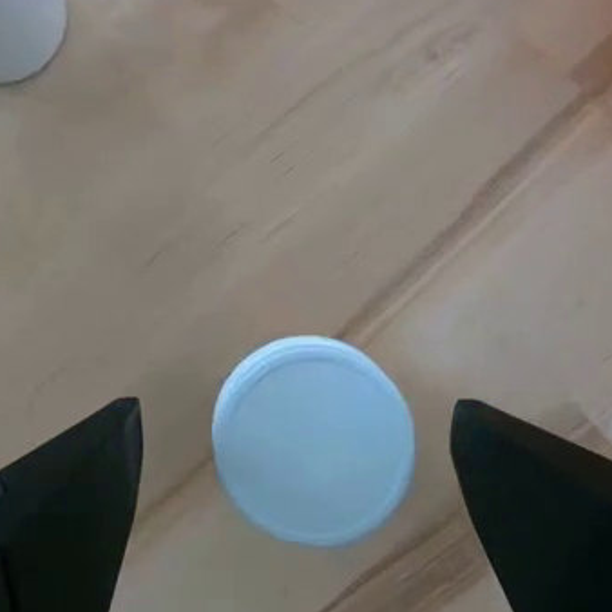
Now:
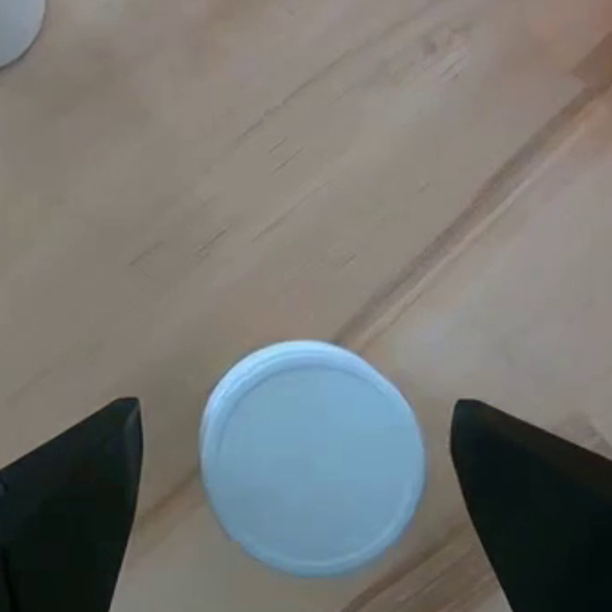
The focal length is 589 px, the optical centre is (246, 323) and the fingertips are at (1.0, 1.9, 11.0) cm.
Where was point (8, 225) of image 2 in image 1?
[29, 230]
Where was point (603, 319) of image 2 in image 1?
[596, 314]
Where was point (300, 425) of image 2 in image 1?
[302, 415]
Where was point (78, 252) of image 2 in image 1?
[95, 256]
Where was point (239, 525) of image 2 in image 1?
[250, 504]
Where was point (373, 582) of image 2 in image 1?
[376, 562]
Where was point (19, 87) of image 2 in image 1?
[41, 97]
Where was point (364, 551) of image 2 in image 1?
[358, 526]
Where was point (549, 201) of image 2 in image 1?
[546, 201]
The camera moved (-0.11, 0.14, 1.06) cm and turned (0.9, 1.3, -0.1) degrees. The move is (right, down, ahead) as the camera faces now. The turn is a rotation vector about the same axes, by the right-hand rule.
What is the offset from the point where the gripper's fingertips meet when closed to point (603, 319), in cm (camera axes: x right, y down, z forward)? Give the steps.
Match in image 1: (596, 314)
Lens distortion: small
Without the rotation = (596, 314) rotated by (-0.9, -1.3, 0.1) degrees = (578, 324)
Parallax in x = 578 - 603 = -25 px
Pixels from centre = 578 - 246 = 332 px
Depth = (focal length * move right - pixels from centre * move ahead) / parallax = (589 * (-0.11) - 332 * 1.06) / (-25) = (-64.79 - 351.92) / (-25) = -416.71 / (-25) = 16.7 cm
Right of the camera = (x - centre x) * depth / focal length = (603 - 246) * 16.7 / 589 = 10.1 cm
Down from the camera = (y - centre y) * depth / focal length = (319 - 323) * 16.7 / 589 = -0.1 cm
Offset = (right, down, depth) - fingertips = (10.1, -0.1, 16.7) - (1.0, 1.9, 11.0) = (9.1, -2.0, 5.7) cm
Between the fingers? no
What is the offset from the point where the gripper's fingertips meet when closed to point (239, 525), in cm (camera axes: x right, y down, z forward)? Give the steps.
Match in image 1: (250, 504)
Lens distortion: small
Without the rotation = (250, 504) rotated by (-0.9, -1.3, 0.1) degrees = (236, 514)
Parallax in y = 514 - 525 = -11 px
Pixels from centre = 514 - 323 = 191 px
Depth = (focal length * move down - pixels from centre * move ahead) / parallax = (589 * 0.14 - 191 * 1.06) / (-11) = (82.46 - 202.46) / (-11) = -120 / (-11) = 10.9 cm
Right of the camera = (x - centre x) * depth / focal length = (239 - 246) * 10.9 / 589 = -0.1 cm
Down from the camera = (y - centre y) * depth / focal length = (525 - 323) * 10.9 / 589 = 3.7 cm
Offset = (right, down, depth) - fingertips = (-0.1, 3.7, 10.9) - (1.0, 1.9, 11.0) = (-1.1, 1.8, -0.1) cm
Between the fingers? maybe
